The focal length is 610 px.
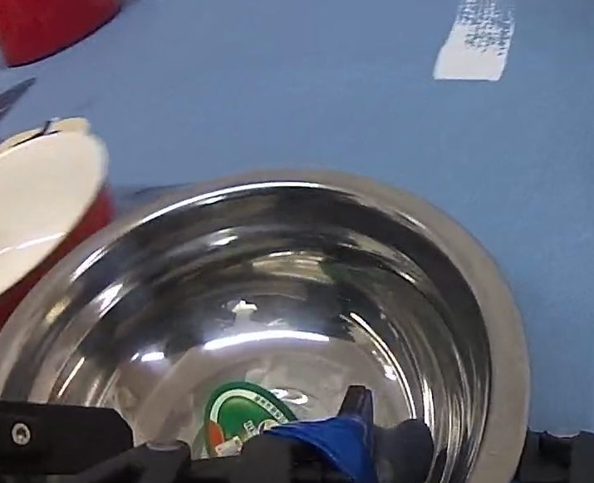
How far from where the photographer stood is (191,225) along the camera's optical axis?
0.578 ft

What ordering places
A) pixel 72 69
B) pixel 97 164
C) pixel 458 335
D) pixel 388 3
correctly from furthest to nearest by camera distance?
pixel 72 69 → pixel 388 3 → pixel 97 164 → pixel 458 335

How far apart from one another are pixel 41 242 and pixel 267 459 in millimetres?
224

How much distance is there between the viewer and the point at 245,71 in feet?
1.266

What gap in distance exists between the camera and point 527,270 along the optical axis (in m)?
0.206

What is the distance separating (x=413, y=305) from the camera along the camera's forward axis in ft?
0.499

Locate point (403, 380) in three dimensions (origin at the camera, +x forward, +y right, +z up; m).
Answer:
(0.152, 0.026, -0.035)

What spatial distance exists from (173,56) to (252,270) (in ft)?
1.015

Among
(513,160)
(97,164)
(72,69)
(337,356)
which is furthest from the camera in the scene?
(72,69)

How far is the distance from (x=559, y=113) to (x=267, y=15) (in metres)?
0.262

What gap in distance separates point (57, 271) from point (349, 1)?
1.137 ft

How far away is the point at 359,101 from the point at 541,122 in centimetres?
9.8

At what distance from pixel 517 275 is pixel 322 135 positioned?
13.5 cm

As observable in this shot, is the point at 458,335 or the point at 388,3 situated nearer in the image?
the point at 458,335

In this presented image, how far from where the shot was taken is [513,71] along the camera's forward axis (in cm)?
30.9

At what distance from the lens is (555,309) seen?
0.624 feet

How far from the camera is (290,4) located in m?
0.461

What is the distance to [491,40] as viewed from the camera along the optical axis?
1.120ft

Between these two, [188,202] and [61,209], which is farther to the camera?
[61,209]

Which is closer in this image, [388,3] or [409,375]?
[409,375]

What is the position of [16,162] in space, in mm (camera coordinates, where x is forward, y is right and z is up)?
(265, -131, 36)

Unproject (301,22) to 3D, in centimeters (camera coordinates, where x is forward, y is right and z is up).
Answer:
(42.7, -0.1, 15.6)

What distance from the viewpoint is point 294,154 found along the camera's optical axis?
298 mm
